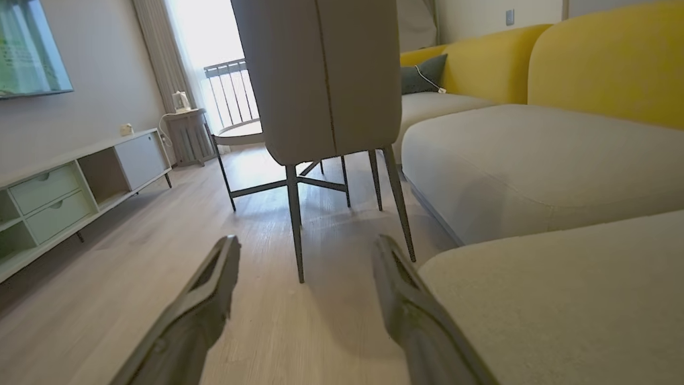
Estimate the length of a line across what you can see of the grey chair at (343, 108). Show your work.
Real span: about 41.1 cm
Opposite edges: (259, 118), (401, 102)
Apparent span = sqrt((401 - 259)^2 + (118 - 102)^2) = 143 px
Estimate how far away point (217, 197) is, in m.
2.330
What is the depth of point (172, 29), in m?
3.649
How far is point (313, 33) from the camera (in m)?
0.821
